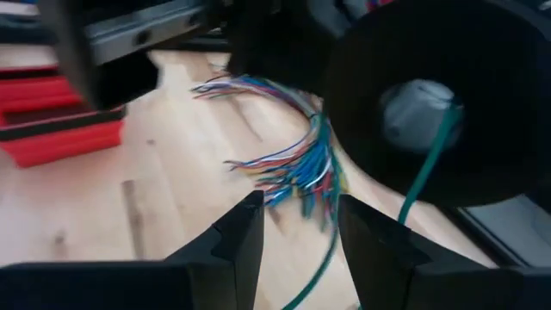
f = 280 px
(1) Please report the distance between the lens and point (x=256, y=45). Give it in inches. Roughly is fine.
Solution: It's 5 in away.
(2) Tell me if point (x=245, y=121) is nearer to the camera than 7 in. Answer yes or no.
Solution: no
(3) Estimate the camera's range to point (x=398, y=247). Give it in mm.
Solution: It's roughly 65 mm from the lens.
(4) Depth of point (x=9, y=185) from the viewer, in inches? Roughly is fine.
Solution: Somewhere near 10 in.
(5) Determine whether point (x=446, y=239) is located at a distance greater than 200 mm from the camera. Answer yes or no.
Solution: yes
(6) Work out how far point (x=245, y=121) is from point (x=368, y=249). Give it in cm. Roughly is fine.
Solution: It's about 36 cm.
